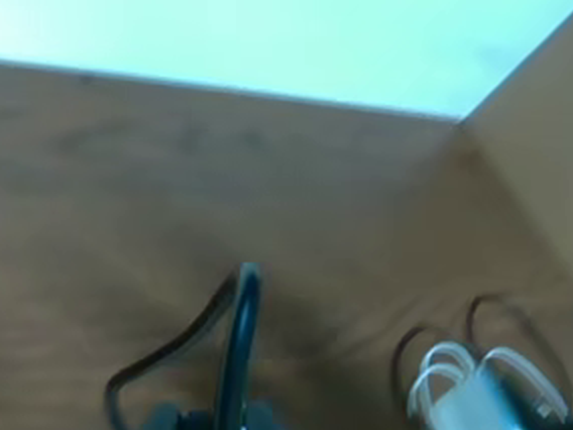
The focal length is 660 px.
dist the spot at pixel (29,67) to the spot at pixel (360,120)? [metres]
0.455 m
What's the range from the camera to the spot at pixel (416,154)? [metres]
0.928 m
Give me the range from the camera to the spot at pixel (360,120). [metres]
0.903 m
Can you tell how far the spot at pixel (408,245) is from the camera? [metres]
0.778 m
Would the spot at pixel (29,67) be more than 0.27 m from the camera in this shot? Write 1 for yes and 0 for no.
1
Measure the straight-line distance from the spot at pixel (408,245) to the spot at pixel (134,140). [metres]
0.342 m
